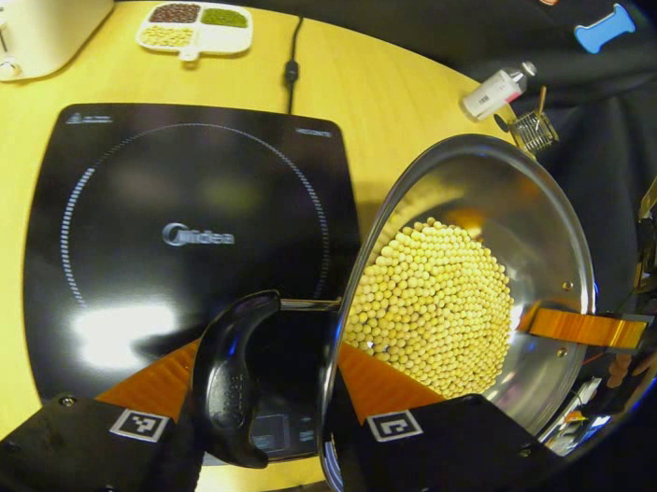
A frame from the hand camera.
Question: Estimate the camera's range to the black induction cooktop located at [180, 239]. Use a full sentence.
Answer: The distance from the camera to the black induction cooktop located at [180, 239] comes out to 18.7 cm.

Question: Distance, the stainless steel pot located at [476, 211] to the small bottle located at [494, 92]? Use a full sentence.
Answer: Between the stainless steel pot located at [476, 211] and the small bottle located at [494, 92], the distance is 38.3 cm.

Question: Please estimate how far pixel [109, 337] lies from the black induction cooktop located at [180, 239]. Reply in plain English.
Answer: Straight-line distance, pixel [109, 337] to the black induction cooktop located at [180, 239]: 9.5 cm.

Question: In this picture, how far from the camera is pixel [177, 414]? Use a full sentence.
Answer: Pixel [177, 414] is at a depth of 7.0 cm.

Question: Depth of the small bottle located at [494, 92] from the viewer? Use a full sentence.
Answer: In camera coordinates, the small bottle located at [494, 92] has a depth of 41.0 cm.

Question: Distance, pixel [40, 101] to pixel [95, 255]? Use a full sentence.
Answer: A string stretched from pixel [40, 101] to pixel [95, 255] would measure 23.7 cm.

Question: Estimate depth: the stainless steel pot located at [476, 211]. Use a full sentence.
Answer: The stainless steel pot located at [476, 211] appears at a camera distance of 21.7 cm.

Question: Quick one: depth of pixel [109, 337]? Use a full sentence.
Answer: From the look of it, pixel [109, 337] is 15.1 cm from the camera.

